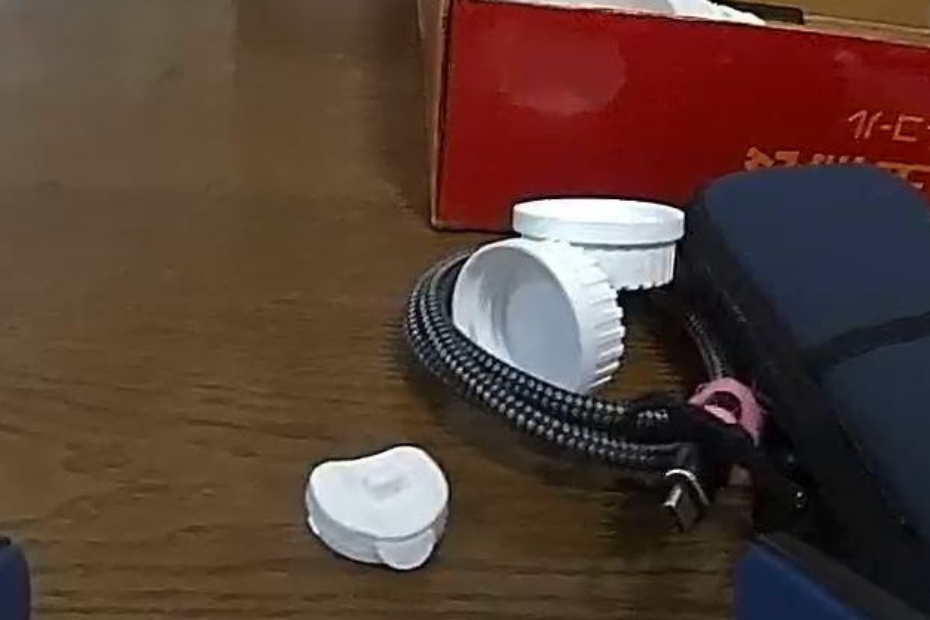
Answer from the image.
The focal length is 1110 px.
[request] Would the dark blue pouch at column 915, row 408 be cut away before the middle if you cropped the photo bit by bit from its left side?
[reply] No.
[request] In normalised coordinates running from -1 at the right edge to +1 at the left edge, is the dark blue pouch at column 915, row 408's horizontal coordinate negative or positive?
[reply] Negative.
